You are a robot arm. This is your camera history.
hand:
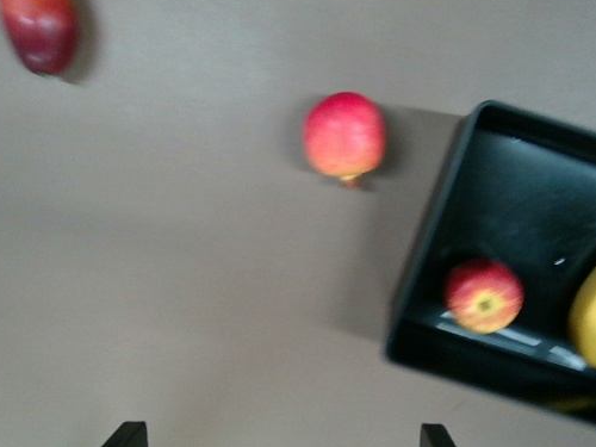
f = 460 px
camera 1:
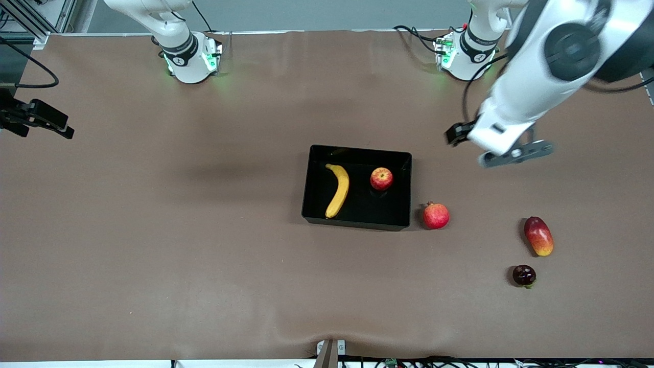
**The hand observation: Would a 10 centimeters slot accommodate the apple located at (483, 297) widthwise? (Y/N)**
Y

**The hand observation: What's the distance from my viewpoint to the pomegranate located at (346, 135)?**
40.1 centimeters

